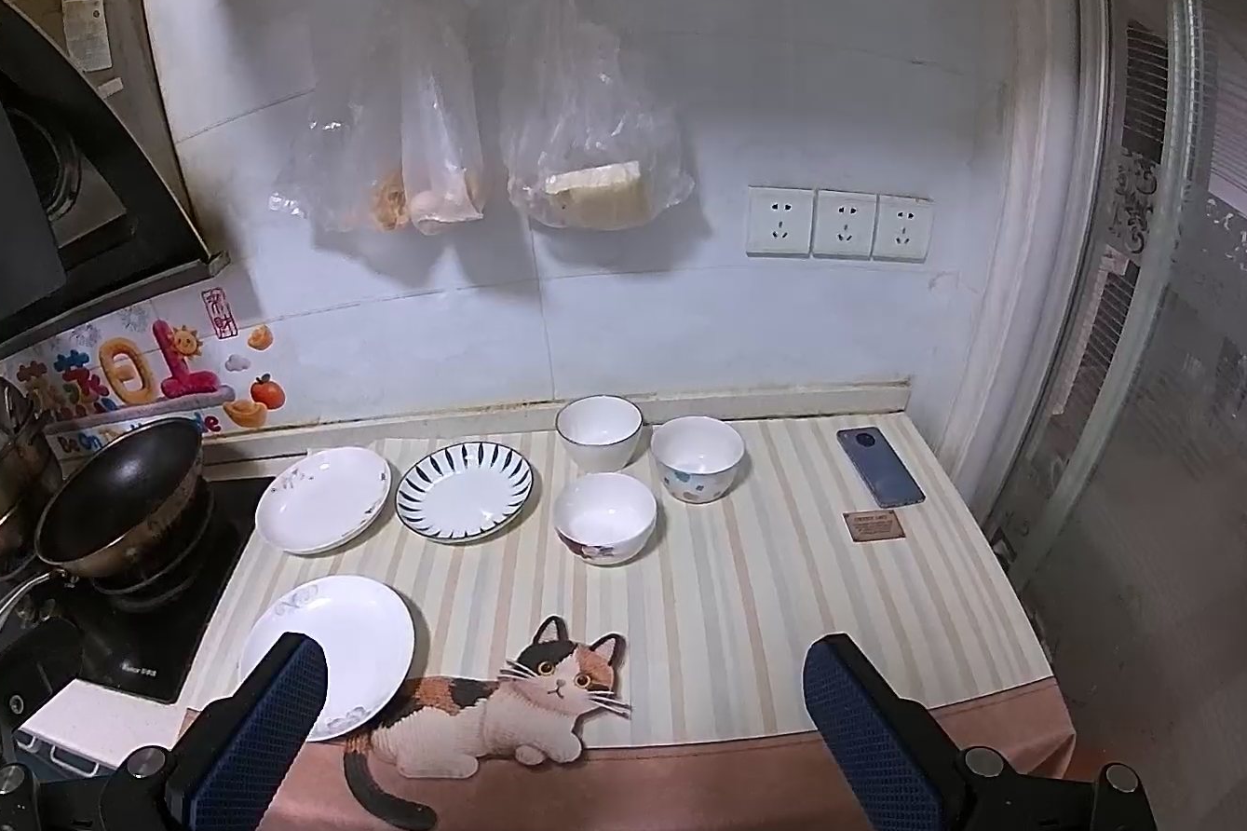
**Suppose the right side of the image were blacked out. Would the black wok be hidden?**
no

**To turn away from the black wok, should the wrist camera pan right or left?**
right

